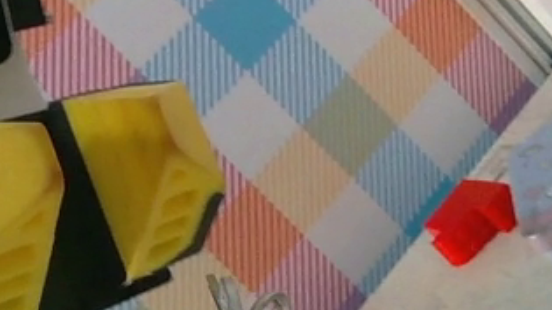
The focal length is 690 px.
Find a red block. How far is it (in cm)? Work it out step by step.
Pixel: (477, 211)
Endpoints: (453, 192), (488, 240)
Size in pixels = √((488 − 453)² + (240 − 192)²) = 59 px
Real size ≈ 5.7 cm
Depth = focal length × real size ÷ size in pixels = 690 × 5.7 ÷ 59 = 66.7 cm
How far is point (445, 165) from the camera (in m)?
0.835
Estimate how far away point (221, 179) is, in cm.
18.2
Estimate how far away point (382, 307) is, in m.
0.675
